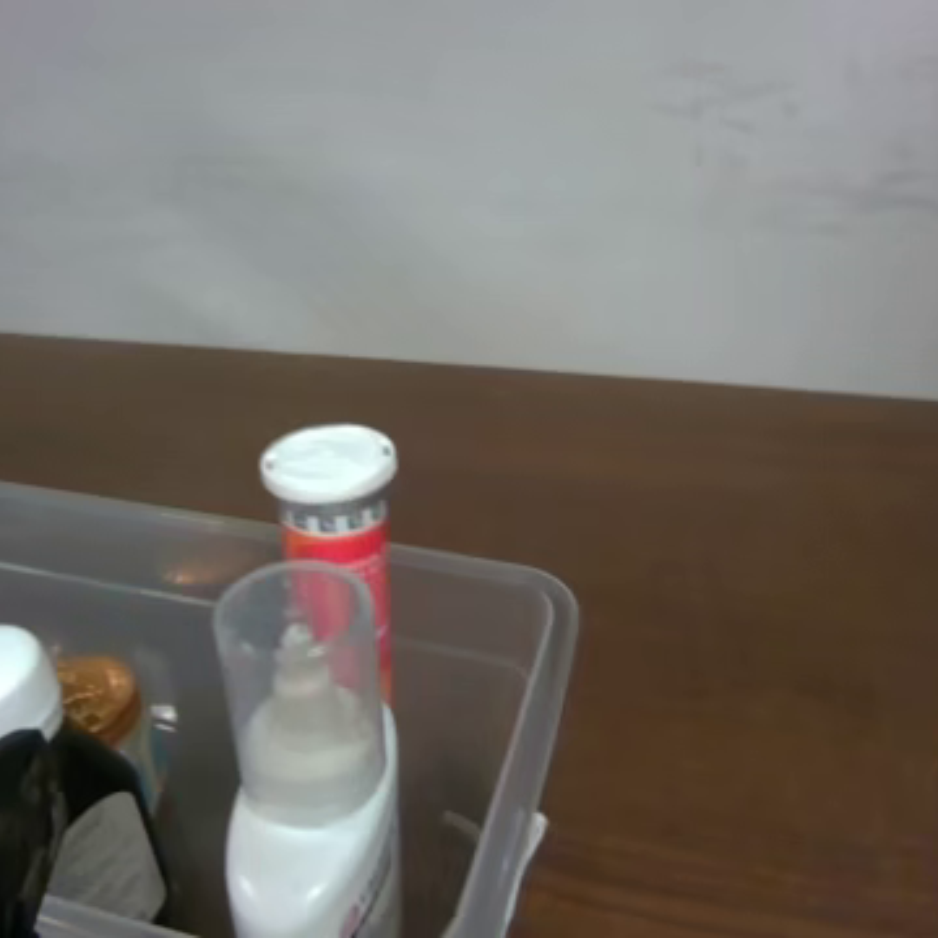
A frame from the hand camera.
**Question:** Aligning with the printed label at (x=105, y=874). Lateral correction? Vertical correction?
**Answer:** left 3.8 in; down 4.8 in

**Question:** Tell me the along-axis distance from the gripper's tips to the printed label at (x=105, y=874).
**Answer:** 3.4 in

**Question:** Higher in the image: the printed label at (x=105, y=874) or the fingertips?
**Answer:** the fingertips

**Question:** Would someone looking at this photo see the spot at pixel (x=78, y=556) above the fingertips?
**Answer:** yes

